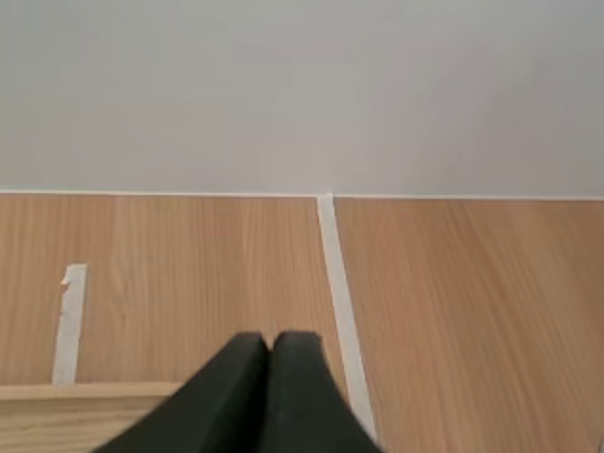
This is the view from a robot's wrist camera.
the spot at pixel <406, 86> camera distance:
18.1 in
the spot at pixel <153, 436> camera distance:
3.2 in
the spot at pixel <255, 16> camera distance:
15.8 in
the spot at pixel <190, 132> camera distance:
18.7 in
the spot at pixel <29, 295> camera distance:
18.0 in
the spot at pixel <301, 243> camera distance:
20.1 in
